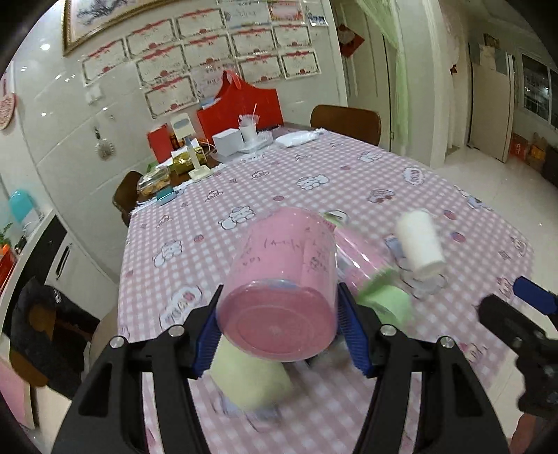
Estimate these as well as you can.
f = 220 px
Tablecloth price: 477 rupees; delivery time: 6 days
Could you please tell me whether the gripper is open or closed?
Partly open, around a pink object

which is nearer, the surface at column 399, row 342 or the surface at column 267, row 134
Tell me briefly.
Should be the surface at column 399, row 342.

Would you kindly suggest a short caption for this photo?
Gripper over a dining table

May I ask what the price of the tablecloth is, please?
477 rupees

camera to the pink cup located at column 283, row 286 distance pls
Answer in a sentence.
The pink cup located at column 283, row 286 sits about 7.7 cm away.

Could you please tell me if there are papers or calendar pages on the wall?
Yes, several calendar-like pages are hanging on the wall.

